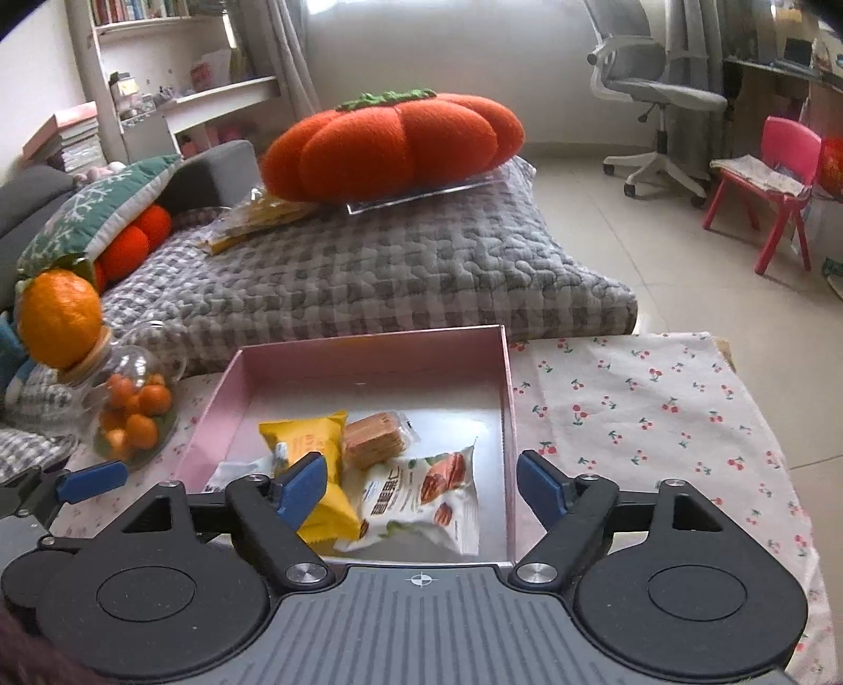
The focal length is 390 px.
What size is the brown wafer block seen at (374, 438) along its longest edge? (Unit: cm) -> 5.4 cm.
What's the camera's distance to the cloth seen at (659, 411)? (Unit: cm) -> 27.3 cm.
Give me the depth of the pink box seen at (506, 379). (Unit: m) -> 0.275 m.
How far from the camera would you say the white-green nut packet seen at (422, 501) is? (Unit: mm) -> 222 mm.
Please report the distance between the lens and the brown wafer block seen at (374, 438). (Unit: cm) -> 27.0 cm.
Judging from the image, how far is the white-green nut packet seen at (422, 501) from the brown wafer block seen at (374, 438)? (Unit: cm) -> 6.5 cm.
